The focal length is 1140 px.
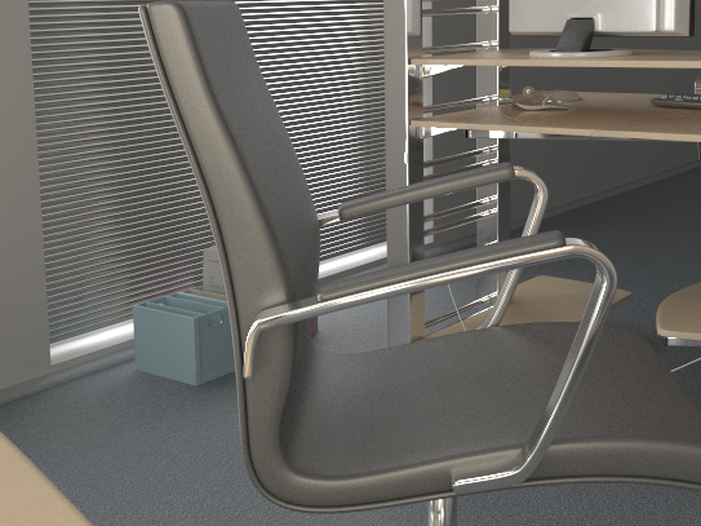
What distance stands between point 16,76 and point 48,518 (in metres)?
2.46

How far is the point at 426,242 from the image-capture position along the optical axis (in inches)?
187

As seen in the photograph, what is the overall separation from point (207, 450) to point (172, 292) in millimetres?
1015

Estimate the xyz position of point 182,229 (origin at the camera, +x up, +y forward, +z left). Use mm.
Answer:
(107, 3658, 540)

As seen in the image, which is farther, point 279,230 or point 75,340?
point 75,340

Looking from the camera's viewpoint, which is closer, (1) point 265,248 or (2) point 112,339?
(1) point 265,248

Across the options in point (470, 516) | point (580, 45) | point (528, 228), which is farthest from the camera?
point (580, 45)

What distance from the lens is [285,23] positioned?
3.96 m

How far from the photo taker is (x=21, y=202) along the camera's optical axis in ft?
9.97

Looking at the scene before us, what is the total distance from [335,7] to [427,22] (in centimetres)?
55

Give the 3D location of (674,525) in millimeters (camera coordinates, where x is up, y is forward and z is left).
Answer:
(-513, 2361, -634)

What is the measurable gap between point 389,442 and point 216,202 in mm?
377

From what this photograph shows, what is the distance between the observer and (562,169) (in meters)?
5.64

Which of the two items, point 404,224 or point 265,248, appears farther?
point 404,224

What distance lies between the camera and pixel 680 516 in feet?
7.87

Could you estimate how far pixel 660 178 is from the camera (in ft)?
21.5

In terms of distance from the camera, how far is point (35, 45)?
122 inches

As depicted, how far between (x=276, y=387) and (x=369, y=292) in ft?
0.56

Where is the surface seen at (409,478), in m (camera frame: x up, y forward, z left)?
(-0.25, 1.34, -0.07)

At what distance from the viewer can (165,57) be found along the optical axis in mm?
1244

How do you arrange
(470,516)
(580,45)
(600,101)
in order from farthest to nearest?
(600,101), (580,45), (470,516)

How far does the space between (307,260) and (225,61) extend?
0.29m

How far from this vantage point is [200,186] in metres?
1.28
